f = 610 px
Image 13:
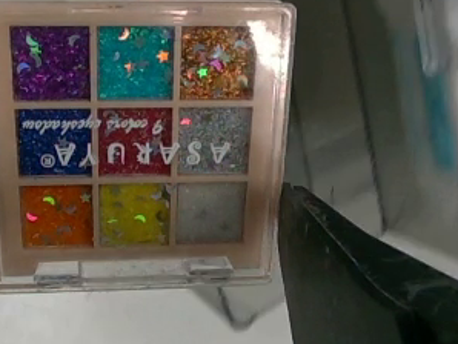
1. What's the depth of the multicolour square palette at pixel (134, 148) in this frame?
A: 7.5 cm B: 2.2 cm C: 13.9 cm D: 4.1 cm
C
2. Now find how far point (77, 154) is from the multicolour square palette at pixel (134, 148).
1.3 cm.
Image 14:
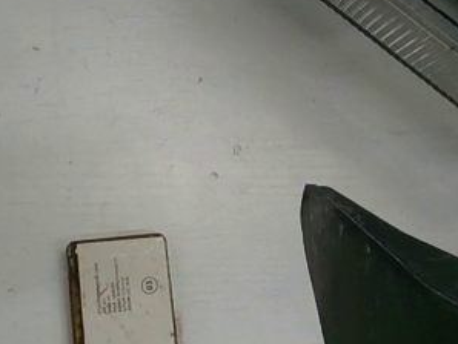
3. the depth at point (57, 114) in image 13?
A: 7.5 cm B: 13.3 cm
B
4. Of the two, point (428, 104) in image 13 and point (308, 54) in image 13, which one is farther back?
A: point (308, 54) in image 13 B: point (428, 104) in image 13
A
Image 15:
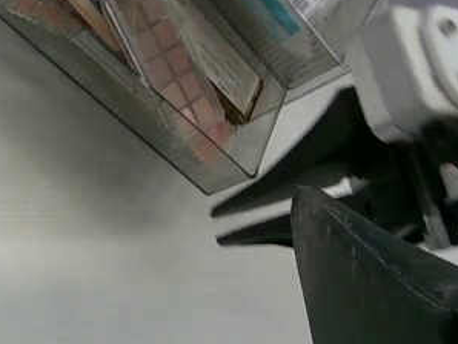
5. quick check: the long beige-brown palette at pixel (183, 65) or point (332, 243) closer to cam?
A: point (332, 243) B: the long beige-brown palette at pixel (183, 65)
A
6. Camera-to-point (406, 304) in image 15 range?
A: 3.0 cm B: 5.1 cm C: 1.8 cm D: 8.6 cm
D
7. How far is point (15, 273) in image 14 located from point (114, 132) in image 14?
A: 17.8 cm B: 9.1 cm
B
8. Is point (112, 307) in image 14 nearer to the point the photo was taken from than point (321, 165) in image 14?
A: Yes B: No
A
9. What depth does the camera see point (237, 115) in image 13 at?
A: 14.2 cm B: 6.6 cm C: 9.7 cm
A
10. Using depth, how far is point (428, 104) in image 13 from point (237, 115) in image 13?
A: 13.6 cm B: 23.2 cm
A
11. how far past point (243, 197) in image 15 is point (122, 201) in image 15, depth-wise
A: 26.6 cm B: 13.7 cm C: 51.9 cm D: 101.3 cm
B
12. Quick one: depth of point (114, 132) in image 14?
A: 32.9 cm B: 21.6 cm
A
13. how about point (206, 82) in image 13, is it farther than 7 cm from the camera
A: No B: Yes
B
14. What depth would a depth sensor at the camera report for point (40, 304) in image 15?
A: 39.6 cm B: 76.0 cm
A
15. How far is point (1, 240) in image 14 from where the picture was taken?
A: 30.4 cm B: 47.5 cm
A
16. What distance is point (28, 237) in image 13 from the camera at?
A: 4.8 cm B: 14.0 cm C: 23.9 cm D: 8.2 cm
B
